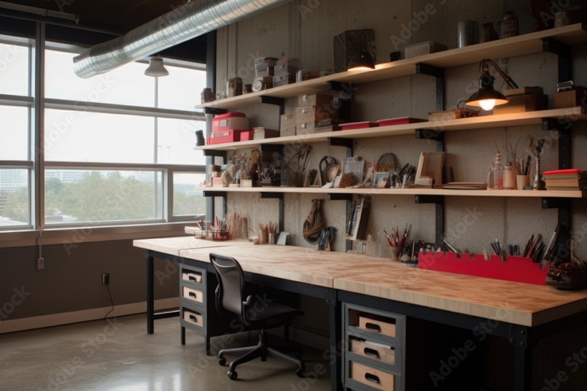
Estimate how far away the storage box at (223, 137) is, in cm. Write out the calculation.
Edge pixels: (207, 139), (240, 134)
True size ≈ 31.6 cm
Size in the image = √((240 − 207)² + (139 − 134)²) = 33 px
Focal length ≈ 530 px
Depth = focal length × true size / size in the image = 530 × 31.6 / 33 = 507.5 cm
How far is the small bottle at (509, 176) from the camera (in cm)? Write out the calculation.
Edge pixels: (509, 163), (508, 189)
True size ≈ 14.1 cm
Size in the image = √((509 − 508)² + (189 − 163)²) = 26 px
Depth = focal length × true size / size in the image = 530 × 14.1 / 26 = 287.4 cm
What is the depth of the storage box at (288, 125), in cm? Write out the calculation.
Edge pixels: (288, 113), (288, 136)
True size ≈ 18.6 cm
Size in the image = 136 − 113 = 23 px
Depth = focal length × true size / size in the image = 530 × 18.6 / 23 = 428.6 cm
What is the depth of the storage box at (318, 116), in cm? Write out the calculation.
Edge pixels: (295, 116), (336, 113)
True size ≈ 31.3 cm
Size in the image = √((336 − 295)² + (116 − 113)²) = 41 px
Depth = focal length × true size / size in the image = 530 × 31.3 / 41 = 404.6 cm
